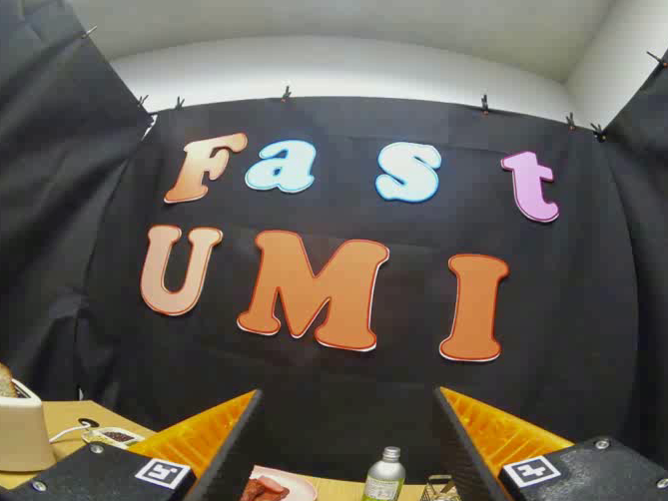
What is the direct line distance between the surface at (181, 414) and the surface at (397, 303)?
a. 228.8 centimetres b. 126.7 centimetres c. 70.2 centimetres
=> c
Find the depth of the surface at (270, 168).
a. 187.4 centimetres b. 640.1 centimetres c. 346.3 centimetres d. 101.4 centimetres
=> d
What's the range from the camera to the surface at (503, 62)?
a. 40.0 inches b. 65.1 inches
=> b
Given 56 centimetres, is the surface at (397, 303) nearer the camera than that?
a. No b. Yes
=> a
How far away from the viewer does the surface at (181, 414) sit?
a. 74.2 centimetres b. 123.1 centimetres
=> a
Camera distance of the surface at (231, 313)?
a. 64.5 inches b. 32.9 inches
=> b
